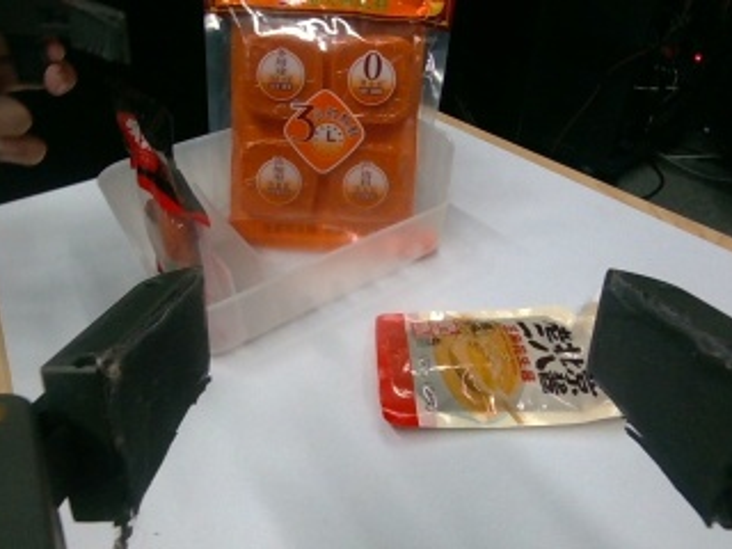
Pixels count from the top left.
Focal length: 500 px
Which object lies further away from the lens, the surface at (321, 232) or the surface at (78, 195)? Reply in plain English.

The surface at (78, 195) is the more distant one.

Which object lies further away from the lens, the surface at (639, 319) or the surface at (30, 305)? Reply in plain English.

The surface at (30, 305) is the more distant one.

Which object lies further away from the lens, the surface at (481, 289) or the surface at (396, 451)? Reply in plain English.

The surface at (481, 289) is the more distant one.

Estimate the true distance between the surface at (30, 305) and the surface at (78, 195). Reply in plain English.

About 0.175 m apart.

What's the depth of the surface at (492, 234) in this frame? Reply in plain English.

Close to 0.431 m.

